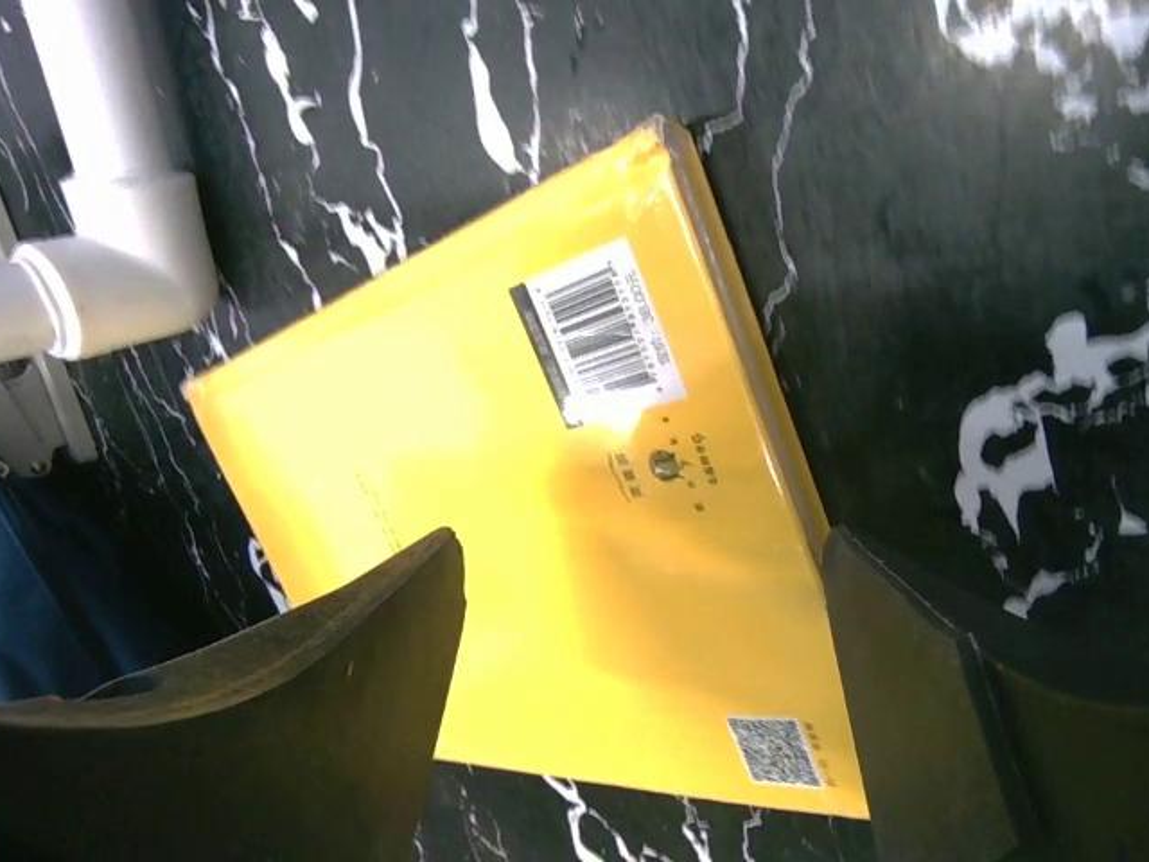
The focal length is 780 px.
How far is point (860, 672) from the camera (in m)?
0.123
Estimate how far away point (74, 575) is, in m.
0.343
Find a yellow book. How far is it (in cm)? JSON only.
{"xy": [525, 399], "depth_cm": 18.2}
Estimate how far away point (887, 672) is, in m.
0.109
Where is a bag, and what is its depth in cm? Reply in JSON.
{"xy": [24, 624], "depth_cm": 31.8}
